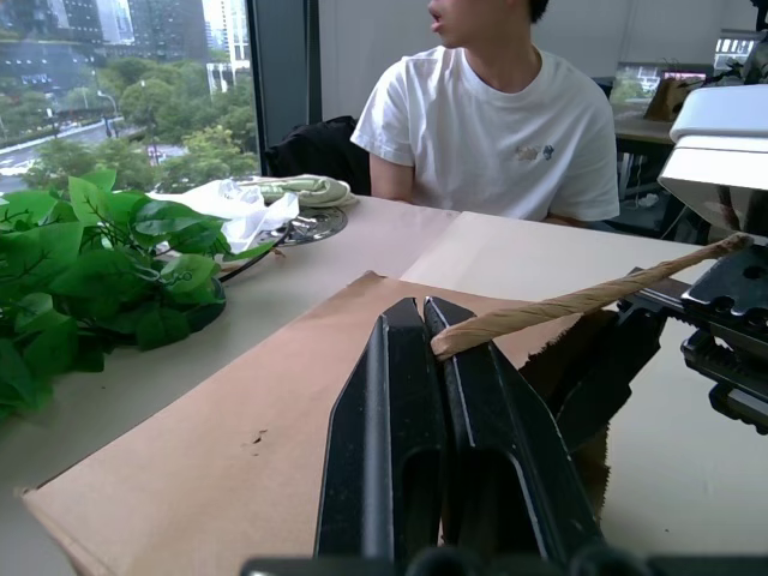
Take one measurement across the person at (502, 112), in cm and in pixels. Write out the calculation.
Physical size ≈ 46.1 cm
Edge pixels: (363, 112), (611, 112)
Apparent size = 611 - 363 = 248 px
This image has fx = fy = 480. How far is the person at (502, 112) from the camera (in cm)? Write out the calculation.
Distance = focal length × physical size / apparent size = 480 × 46.1 / 248 = 89.2 cm
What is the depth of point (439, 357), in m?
0.072
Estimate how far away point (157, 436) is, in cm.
15.9
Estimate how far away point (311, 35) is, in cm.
105.7
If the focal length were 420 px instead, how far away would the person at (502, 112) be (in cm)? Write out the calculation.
Distance = focal length × physical size / apparent size = 420 × 46.1 / 248 = 78.1 cm
